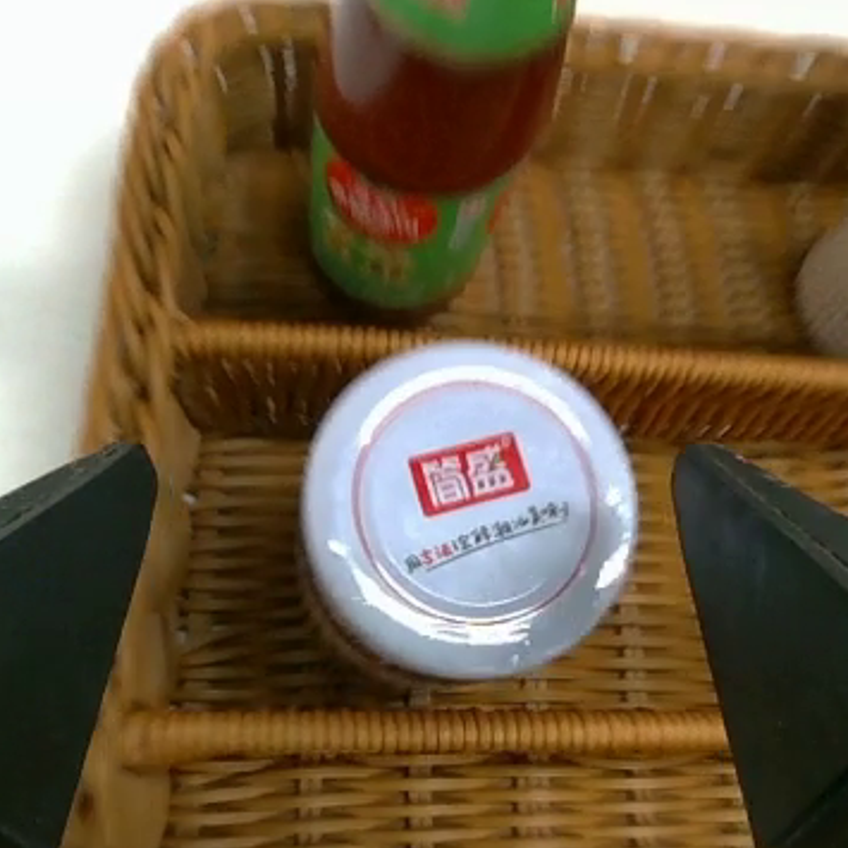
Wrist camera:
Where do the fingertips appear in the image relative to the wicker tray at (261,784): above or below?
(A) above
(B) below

A

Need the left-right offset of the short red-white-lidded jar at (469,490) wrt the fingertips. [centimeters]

1.0 centimeters to the right

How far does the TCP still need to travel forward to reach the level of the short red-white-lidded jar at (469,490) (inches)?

0.3 inches

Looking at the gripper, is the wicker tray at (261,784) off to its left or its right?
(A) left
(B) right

A

